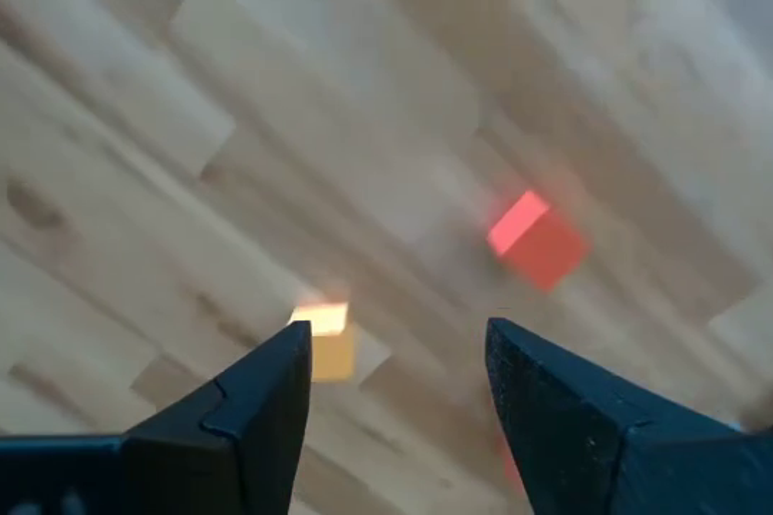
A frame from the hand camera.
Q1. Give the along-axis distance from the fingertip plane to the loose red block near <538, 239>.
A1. 0.103 m

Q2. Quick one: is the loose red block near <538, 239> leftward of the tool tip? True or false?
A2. false

